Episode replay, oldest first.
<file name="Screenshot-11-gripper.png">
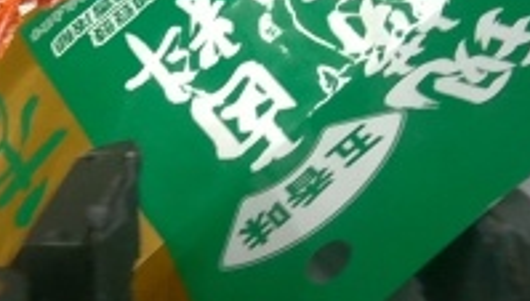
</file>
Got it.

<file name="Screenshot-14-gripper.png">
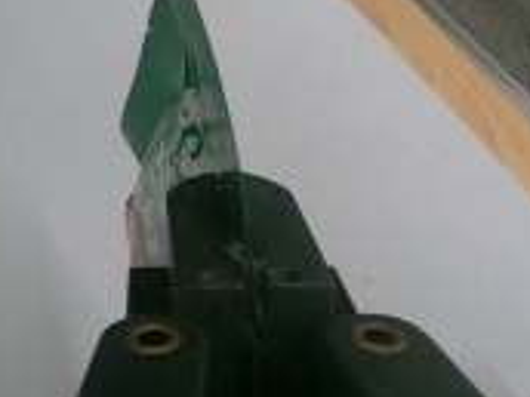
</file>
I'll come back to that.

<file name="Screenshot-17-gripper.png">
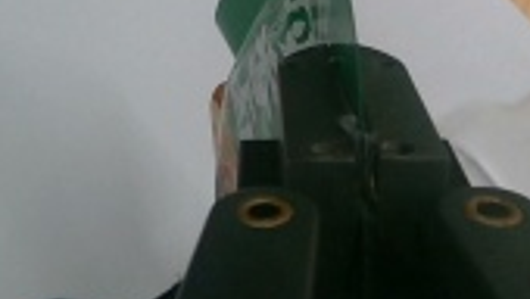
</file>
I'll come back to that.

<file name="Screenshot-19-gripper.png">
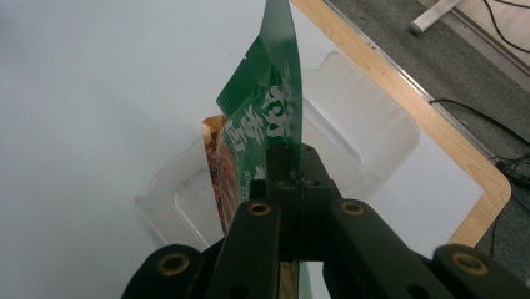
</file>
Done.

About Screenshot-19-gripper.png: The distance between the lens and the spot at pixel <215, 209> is 11.9 in.
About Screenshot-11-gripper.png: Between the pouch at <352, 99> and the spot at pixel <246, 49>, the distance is 1.1 in.
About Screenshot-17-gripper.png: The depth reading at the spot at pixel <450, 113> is 15.8 in.
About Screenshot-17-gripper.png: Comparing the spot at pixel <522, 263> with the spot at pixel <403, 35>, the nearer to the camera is the spot at pixel <522, 263>.
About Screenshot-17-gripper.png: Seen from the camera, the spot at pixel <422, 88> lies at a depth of 16.0 in.
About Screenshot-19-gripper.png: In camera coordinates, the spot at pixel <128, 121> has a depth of 12.5 in.
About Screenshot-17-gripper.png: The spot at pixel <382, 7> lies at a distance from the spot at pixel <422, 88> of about 2.3 in.
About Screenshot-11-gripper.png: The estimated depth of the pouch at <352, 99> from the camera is 4.7 in.
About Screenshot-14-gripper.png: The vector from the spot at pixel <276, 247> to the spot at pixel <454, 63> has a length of 18.2 in.
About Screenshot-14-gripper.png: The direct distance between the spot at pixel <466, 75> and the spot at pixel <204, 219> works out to 17.8 in.
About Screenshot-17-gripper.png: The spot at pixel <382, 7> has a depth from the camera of 16.6 in.
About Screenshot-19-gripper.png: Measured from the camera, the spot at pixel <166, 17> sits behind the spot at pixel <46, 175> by 3.0 in.
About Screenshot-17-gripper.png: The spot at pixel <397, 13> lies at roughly 16.5 in from the camera.
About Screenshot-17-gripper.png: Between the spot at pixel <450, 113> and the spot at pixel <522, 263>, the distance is 13.7 in.
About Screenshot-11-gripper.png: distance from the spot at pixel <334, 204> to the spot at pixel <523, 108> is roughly 1.4 in
